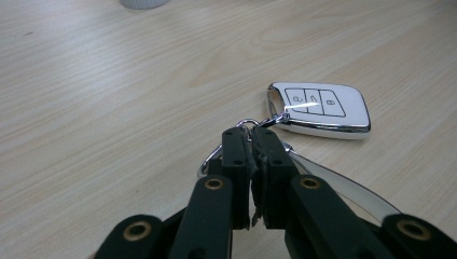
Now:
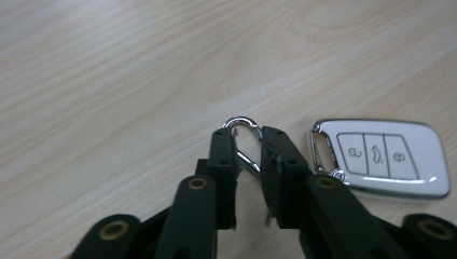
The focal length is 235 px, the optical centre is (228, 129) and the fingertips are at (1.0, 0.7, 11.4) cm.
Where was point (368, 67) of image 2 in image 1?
[309, 62]
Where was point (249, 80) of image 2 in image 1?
[221, 73]
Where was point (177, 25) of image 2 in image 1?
[169, 44]
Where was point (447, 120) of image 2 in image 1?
[370, 92]
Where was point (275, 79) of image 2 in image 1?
[241, 71]
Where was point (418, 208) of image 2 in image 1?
[355, 148]
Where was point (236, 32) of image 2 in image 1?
[212, 47]
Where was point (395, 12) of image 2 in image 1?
[325, 32]
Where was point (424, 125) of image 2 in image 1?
[349, 86]
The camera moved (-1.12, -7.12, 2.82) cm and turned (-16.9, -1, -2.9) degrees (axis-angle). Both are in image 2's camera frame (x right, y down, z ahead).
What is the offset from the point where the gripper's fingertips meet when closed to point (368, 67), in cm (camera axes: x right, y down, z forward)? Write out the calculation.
In image 1: (309, 62)
Lens distortion: small
Corrected for the turn = (309, 62) rotated by (16.9, 1, 2.9) degrees = (331, -18)
Disparity in y = -18 - 67 = -85 px
Pixels from centre = -18 - 129 = -147 px
Depth = (focal length × move down - pixels from centre × move ahead) / disparity = (235 × (-7.12) - (-147) × 2.82) / (-85) = (-1673.2 - (-414.54)) / (-85) = -1258.66 / (-85) = 14.8 cm
Right of the camera = (x - centre x) × depth / focal length = (368 - 228) × 14.8 / 235 = 8.8 cm
Down from the camera = (y - centre y) × depth / focal length = (67 - 129) × 14.8 / 235 = -3.9 cm
From the fingertips = (right, down, depth) - fingertips = (8.8, -3.9, 14.8) - (1.0, 0.7, 11.4) = (7.8, -4.6, 3.4) cm
Between the fingers? no
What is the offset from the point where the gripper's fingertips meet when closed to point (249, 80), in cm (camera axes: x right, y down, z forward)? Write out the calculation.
In image 1: (221, 73)
Lens distortion: small
Corrected for the turn = (221, 73) rotated by (16.9, 1, 2.9) degrees = (230, -9)
Disparity in y = -9 - 80 = -89 px
Pixels from centre = -9 - 129 = -138 px
Depth = (focal length × move down - pixels from centre × move ahead) / disparity = (235 × (-7.12) - (-138) × 2.82) / (-89) = (-1673.2 - (-389.16)) / (-89) = -1284.04 / (-89) = 14.4 cm
Right of the camera = (x - centre x) × depth / focal length = (249 - 228) × 14.4 / 235 = 1.3 cm
Down from the camera = (y - centre y) × depth / focal length = (80 - 129) × 14.4 / 235 = -3.0 cm
From the fingertips = (right, down, depth) - fingertips = (1.3, -3.0, 14.4) - (1.0, 0.7, 11.4) = (0.3, -3.7, 3.0) cm
Between the fingers? no
